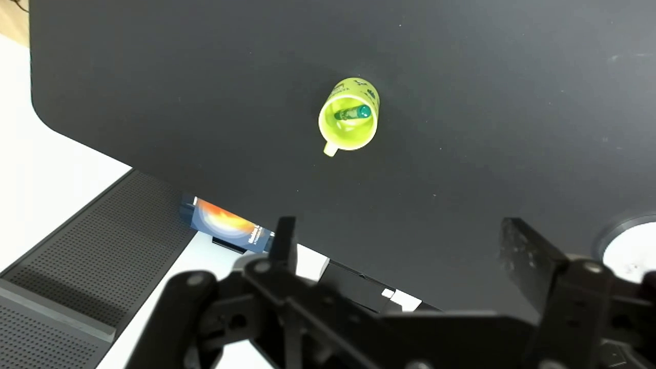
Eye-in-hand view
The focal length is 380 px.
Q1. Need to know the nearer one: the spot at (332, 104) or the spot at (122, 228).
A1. spot at (332, 104)

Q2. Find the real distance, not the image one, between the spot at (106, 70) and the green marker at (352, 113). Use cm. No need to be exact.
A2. 46

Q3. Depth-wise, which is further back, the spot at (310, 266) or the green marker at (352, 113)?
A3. spot at (310, 266)

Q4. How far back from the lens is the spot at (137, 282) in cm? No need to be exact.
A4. 101

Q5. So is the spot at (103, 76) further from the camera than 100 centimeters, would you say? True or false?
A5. False

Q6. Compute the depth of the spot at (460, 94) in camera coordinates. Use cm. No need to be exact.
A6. 60

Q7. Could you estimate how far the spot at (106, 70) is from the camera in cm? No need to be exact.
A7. 68

